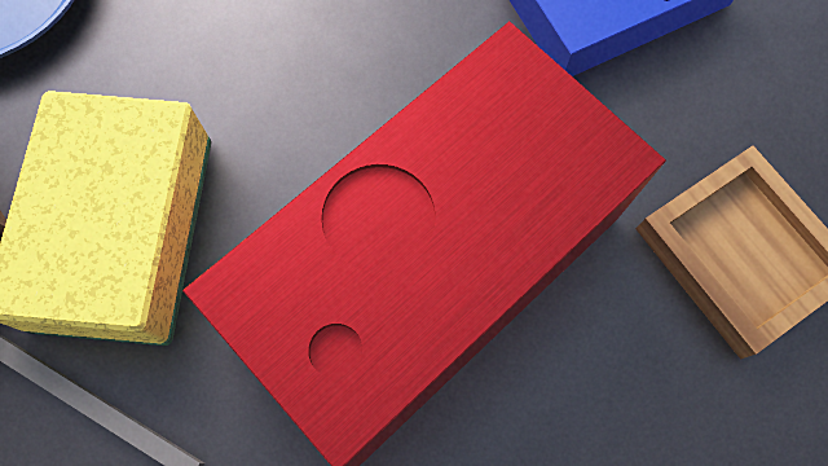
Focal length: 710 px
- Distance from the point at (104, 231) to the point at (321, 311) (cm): 12
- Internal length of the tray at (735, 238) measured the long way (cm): 6
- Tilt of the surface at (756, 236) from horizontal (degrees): 0
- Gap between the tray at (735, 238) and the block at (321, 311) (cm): 1
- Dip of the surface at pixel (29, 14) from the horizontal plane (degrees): 0
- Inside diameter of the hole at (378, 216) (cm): 5
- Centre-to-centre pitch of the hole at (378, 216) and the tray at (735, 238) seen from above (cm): 18
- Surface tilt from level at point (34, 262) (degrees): 0
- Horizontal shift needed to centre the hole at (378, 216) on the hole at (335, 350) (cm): 6
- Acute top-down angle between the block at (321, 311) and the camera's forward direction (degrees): 46
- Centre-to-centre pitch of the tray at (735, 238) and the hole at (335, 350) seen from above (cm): 20
